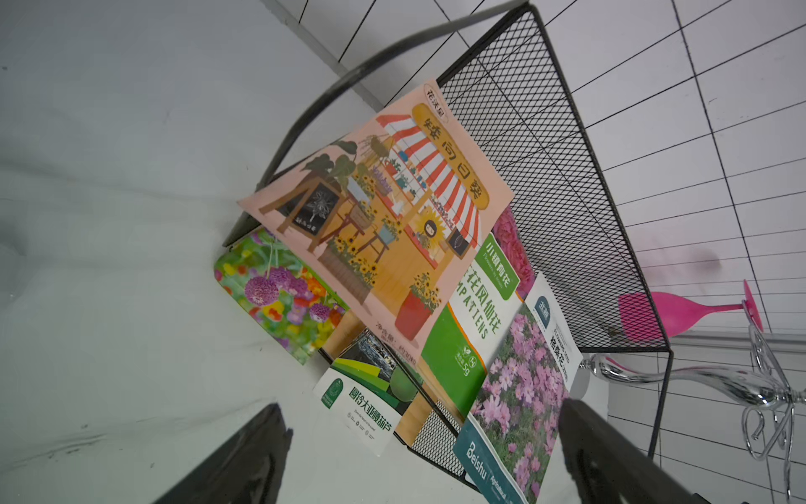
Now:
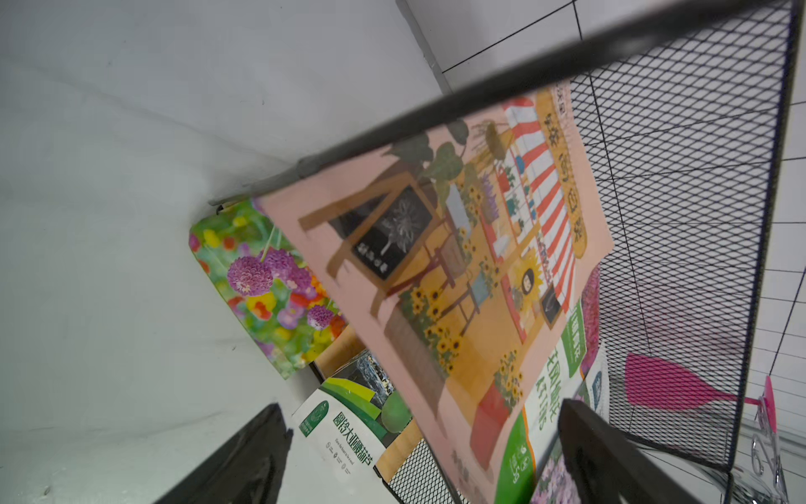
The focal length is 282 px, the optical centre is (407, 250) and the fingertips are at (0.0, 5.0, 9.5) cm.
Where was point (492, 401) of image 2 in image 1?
[413, 304]
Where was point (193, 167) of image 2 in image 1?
[207, 224]
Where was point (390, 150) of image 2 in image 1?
[304, 167]
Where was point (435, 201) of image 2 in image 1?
[339, 188]
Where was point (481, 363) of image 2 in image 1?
[397, 280]
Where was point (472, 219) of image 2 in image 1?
[370, 194]
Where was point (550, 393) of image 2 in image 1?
[482, 309]
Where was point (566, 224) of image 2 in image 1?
[460, 187]
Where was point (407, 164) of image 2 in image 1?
[317, 172]
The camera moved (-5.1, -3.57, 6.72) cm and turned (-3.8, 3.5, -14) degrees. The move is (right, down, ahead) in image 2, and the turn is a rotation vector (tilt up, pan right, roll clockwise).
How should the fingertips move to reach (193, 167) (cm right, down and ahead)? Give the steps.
Match in image 1: (207, 224)
Lens distortion: small, but non-square pixels can throw off triangulation
Depth ≈ 17.9 cm
Right of the camera ≈ -13.7 cm
Down from the camera ≈ -4.9 cm
Offset = (right, down, depth) - fingertips = (-13.7, -4.9, 17.9) - (0.0, 5.0, 9.5) = (-13.7, -9.9, 8.4) cm
Between the fingers? no
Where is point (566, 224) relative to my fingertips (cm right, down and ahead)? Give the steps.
Match in image 1: (460, 187)
Lens distortion: small
With the camera's turn undone = (460, 187) rotated by (3.8, -3.5, 14) degrees = (459, 181)
Shift in x = 459 - 566 = -107 px
Pixels from centre = 459 - 407 = 52 px
Depth = (focal length · move right - pixels from centre · move ahead) / shift = (282 · (-5.1) - 52 · 6.72) / (-107) = (-1438.2 - 349.44) / (-107) = -1787.64 / (-107) = 16.7 cm
Right of the camera = (x - centre x) · depth / focal length = (566 - 407) · 16.7 / 282 = 9.4 cm
Down from the camera = (y - centre y) · depth / focal length = (224 - 250) · 16.7 / 282 = -1.5 cm
Offset = (right, down, depth) - fingertips = (9.4, -1.5, 16.7) - (0.0, 5.0, 9.5) = (9.4, -6.5, 7.2) cm
Between the fingers? no
